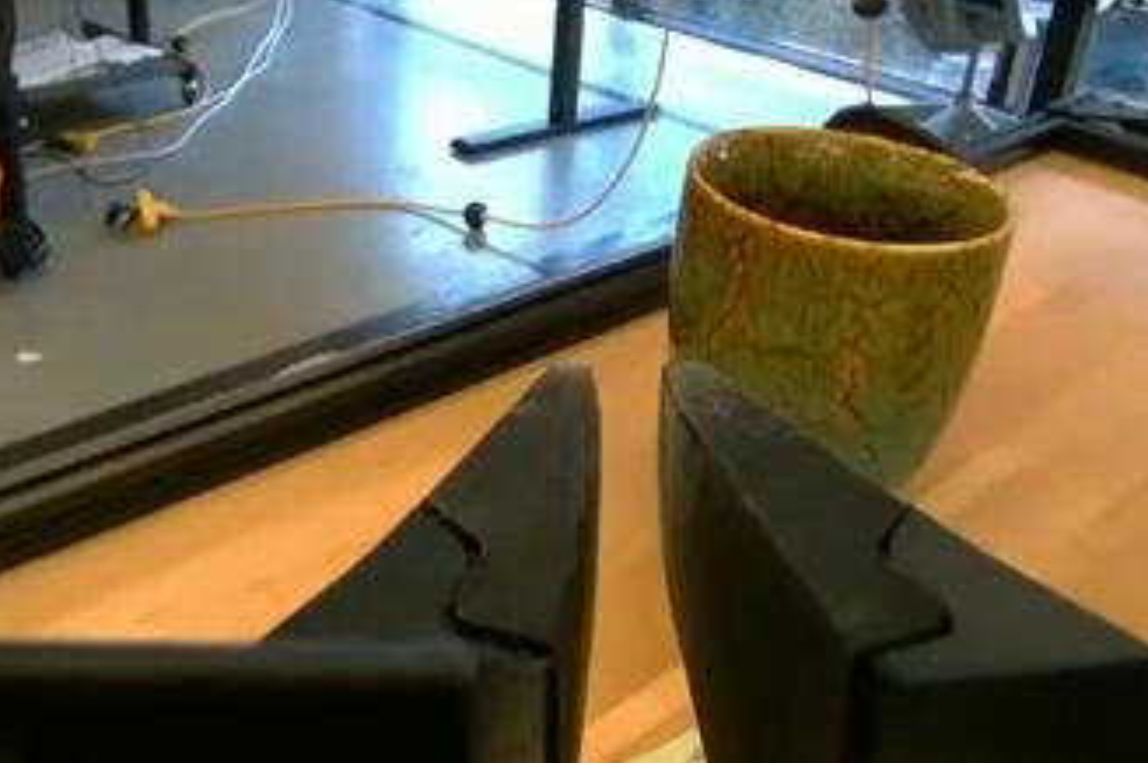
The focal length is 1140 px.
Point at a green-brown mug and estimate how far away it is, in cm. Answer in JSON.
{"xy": [852, 281], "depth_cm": 31.6}
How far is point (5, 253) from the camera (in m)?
2.451
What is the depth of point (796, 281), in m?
0.323
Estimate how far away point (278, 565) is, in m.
0.348
